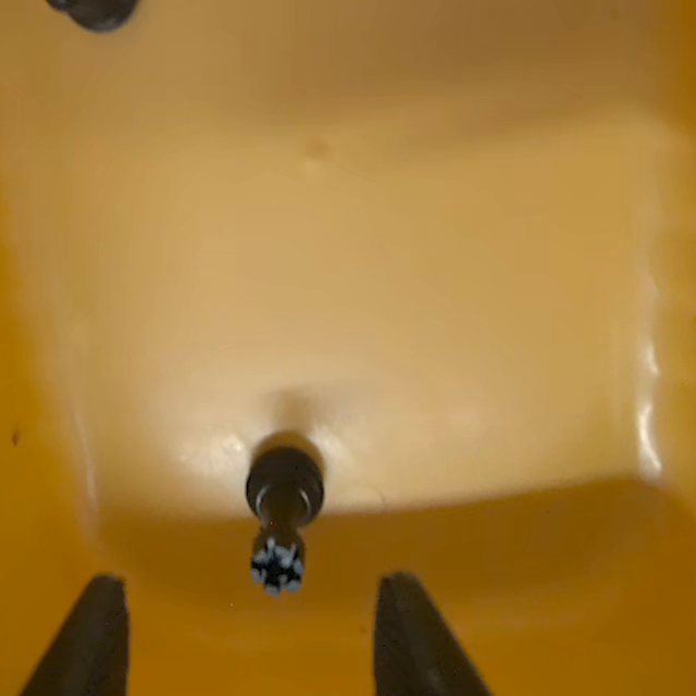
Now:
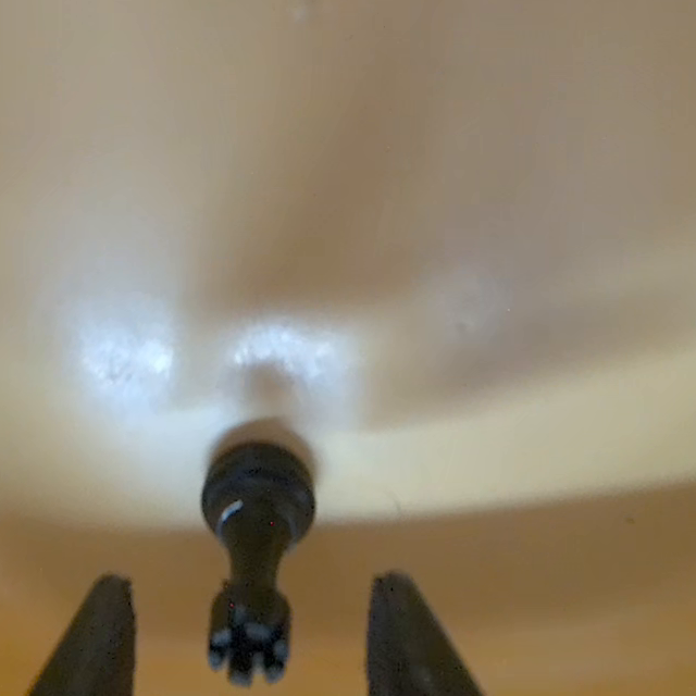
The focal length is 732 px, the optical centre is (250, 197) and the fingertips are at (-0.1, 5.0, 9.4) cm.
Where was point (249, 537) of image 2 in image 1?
[278, 504]
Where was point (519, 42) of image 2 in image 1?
[441, 190]
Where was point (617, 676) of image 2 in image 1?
[544, 628]
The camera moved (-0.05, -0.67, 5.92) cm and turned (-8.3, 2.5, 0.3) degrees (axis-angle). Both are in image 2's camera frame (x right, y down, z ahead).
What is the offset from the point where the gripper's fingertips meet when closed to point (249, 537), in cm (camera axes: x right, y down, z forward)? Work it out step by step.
In image 1: (278, 504)
Lens distortion: small
Without the rotation = (278, 504) rotated by (8.3, -2.5, -0.3) degrees = (247, 385)
Parallax in y = 385 - 537 = -152 px
Pixels from centre = 385 - 197 = 188 px
Depth = (focal length · move down - pixels from centre · move ahead) / parallax = (732 · (-0.67) - 188 · 5.92) / (-152) = (-490.44 - 1112.96) / (-152) = -1603.4 / (-152) = 10.5 cm
Right of the camera ≈ 0.0 cm
Down from the camera ≈ 4.5 cm
Offset = (right, down, depth) - fingertips = (0.0, 4.5, 10.5) - (-0.1, 5.0, 9.4) = (0.1, -0.5, 1.1) cm
Between the fingers? maybe
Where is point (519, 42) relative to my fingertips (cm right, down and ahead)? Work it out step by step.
In image 1: (441, 190)
Lens distortion: small
Without the rotation = (441, 190) rotated by (8.3, -2.5, -0.3) degrees = (409, 83)
Parallax in x = 409 - 519 = -110 px
Pixels from centre = 409 - 250 = 159 px
Depth = (focal length · move right - pixels from centre · move ahead) / parallax = (732 · (-0.05) - 159 · 5.92) / (-110) = (-36.6 - 941.28) / (-110) = -977.88 / (-110) = 8.9 cm
Right of the camera = (x - centre x) · depth / focal length = (519 - 250) · 8.9 / 732 = 3.3 cm
Down from the camera = (y - centre y) · depth / focal length = (42 - 197) · 8.9 / 732 = -1.9 cm
Offset = (right, down, depth) - fingertips = (3.3, -1.9, 8.9) - (-0.1, 5.0, 9.4) = (3.4, -6.9, -0.5) cm
Between the fingers? no
